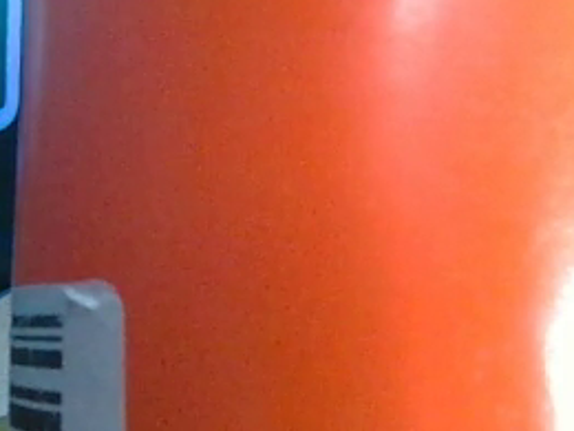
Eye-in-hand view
A straight line from the surface at (115, 334) to the surface at (451, 71) would be 1 in long.
From where the picture was taken, the surface at (451, 71) is about 2 in away.
Looking through the camera, the surface at (115, 334) is about 2 in away.
From where the picture was taken, the surface at (73, 345) is about 2 in away.
The surface at (109, 381) and the surface at (506, 387) sit about 1 in from each other.
Looking through the camera, the surface at (530, 197) is about 2 in away.
